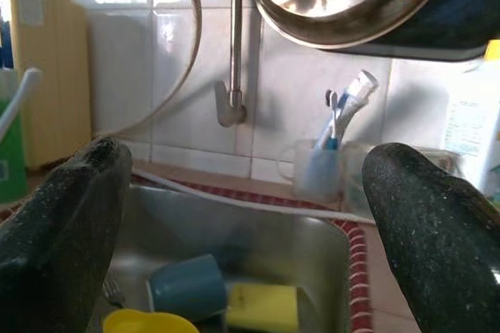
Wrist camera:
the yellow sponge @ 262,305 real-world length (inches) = 3.6
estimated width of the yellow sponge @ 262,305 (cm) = 6.4
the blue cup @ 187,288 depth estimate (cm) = 45.4
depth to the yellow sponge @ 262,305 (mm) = 472
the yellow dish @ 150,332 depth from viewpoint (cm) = 40.2
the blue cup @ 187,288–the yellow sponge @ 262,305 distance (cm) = 10.5
